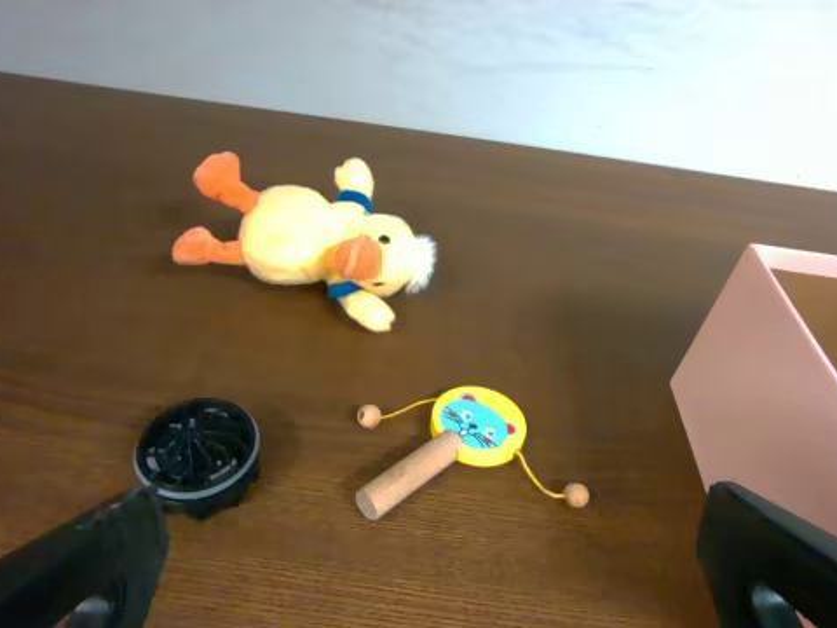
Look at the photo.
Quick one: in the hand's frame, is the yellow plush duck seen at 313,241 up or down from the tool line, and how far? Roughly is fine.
down by 4 cm
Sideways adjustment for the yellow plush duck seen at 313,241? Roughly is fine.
left by 7 cm
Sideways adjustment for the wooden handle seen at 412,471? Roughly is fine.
left by 1 cm
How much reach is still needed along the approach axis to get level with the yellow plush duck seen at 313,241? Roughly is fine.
approximately 25 cm
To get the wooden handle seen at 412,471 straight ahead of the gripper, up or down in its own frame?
down
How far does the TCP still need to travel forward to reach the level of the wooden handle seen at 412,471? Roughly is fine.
approximately 13 cm
